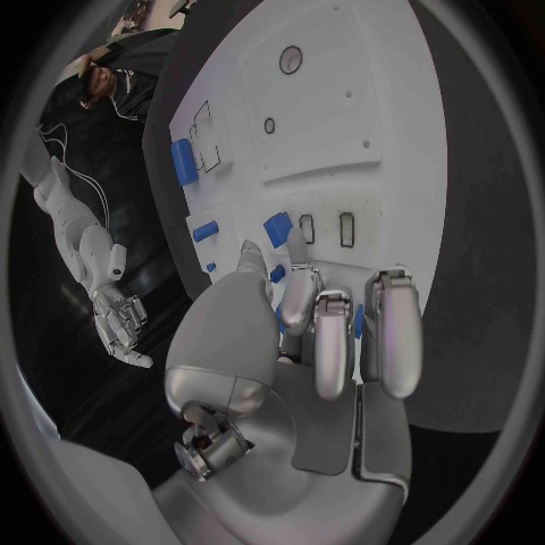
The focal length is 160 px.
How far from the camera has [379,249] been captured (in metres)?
0.111

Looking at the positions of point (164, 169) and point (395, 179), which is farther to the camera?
point (164, 169)

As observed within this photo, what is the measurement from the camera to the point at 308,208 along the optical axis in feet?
0.423

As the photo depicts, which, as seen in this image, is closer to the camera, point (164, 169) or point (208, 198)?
point (208, 198)

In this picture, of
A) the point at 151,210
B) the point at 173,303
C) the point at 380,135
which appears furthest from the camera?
the point at 173,303

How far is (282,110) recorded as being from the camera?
10.4 centimetres

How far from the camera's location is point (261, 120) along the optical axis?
119 millimetres

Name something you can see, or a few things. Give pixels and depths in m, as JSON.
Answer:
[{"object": "small blue block", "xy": [277, 228], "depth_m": 0.129}]

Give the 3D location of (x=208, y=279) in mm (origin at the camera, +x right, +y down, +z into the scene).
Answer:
(-160, 12, 345)

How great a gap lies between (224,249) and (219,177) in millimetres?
86

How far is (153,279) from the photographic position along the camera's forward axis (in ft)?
3.119

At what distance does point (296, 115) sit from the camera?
10.0 centimetres

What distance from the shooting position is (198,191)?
23.7 centimetres

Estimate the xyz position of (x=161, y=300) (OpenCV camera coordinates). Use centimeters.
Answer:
(-90.8, 17.0, 102.7)

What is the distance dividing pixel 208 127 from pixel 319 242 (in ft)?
0.575

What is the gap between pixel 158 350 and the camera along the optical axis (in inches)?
30.00

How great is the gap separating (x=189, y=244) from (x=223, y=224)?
0.198 metres

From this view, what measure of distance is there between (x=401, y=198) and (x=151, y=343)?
1.245 m
